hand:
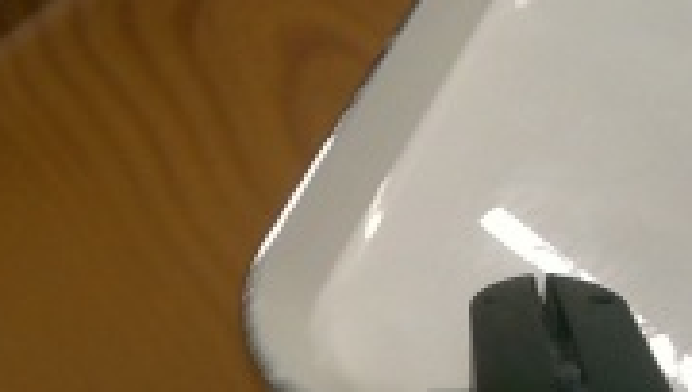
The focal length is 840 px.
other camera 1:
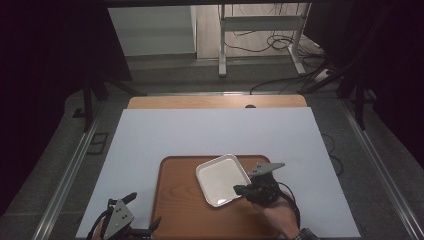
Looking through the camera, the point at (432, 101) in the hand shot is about 21.9 cm away.
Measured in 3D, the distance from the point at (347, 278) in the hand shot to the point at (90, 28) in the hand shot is 14.3 cm.
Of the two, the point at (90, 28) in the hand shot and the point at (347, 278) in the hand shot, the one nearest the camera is the point at (347, 278) in the hand shot.
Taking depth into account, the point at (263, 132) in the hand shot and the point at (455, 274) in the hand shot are 7.6 cm apart.
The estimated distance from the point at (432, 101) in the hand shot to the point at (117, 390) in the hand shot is 10.6 cm.
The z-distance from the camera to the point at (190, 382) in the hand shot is 20.1 cm.
